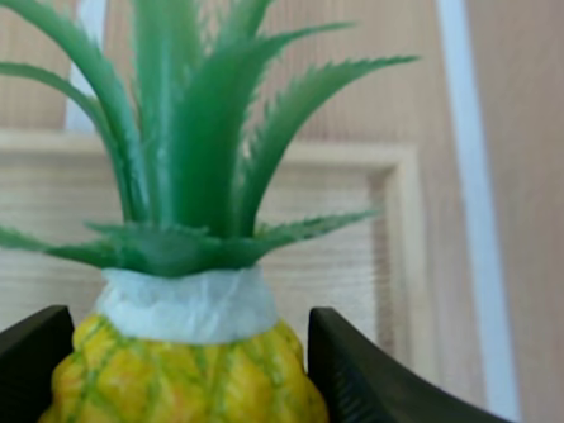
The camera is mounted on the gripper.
> Give me the depth of the point at (351, 41).
1. 25.9 cm
2. 12.1 cm
1
> Give me the depth of the point at (483, 241).
1. 23.6 cm
2. 14.5 cm
1
> Give me the depth of the point at (205, 372).
1. 14.7 cm
2. 5.2 cm
3. 8.7 cm
3
> Give me the depth of the point at (354, 127).
1. 24.5 cm
2. 39.2 cm
3. 9.5 cm
4. 15.3 cm
1
> Give me the depth of the point at (57, 70).
1. 7.7 cm
2. 11.1 cm
3. 23.3 cm
4. 16.1 cm
3
> Give me the depth of the point at (309, 167).
1. 112.3 cm
2. 23.5 cm
3. 245.9 cm
4. 51.3 cm
2
